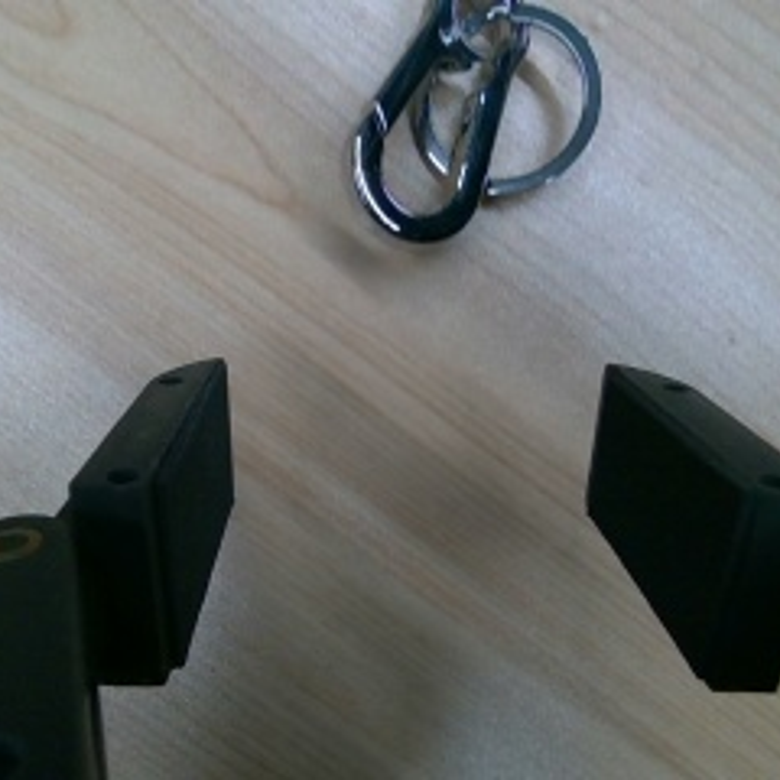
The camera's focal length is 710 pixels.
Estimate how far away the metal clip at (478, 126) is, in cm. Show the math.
Physical size ≈ 3.3 cm
Edge pixels: (390, 73), (557, 174)
Size in pixels = √((557 − 390)² + (174 − 73)²) = 195 px
Depth = focal length × physical size ÷ size in pixels = 710 × 3.3 ÷ 195 = 12.0 cm
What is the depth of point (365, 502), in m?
0.124
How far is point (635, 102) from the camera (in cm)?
12.3
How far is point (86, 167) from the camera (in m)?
0.120
